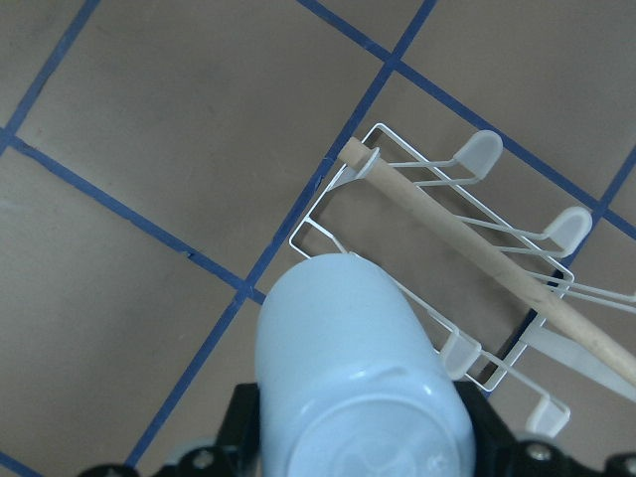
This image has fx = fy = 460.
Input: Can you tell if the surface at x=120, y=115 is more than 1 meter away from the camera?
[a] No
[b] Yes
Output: a
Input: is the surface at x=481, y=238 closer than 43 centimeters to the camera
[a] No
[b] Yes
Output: b
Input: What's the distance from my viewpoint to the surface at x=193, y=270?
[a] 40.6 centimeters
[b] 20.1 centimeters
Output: a
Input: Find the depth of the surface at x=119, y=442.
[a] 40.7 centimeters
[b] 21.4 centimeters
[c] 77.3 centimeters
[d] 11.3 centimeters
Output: a
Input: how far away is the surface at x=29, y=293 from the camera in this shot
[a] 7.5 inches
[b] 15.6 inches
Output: b
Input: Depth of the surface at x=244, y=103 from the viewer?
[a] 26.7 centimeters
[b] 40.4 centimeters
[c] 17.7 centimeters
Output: b
